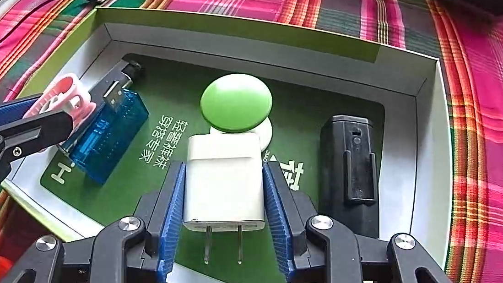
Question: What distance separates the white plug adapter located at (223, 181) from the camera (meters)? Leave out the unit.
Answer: 0.111

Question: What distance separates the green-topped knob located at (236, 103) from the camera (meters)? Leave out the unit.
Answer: 0.131

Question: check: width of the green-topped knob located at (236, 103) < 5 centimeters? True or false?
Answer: True.

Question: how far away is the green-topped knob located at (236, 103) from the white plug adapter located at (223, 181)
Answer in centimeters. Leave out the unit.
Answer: 3.8

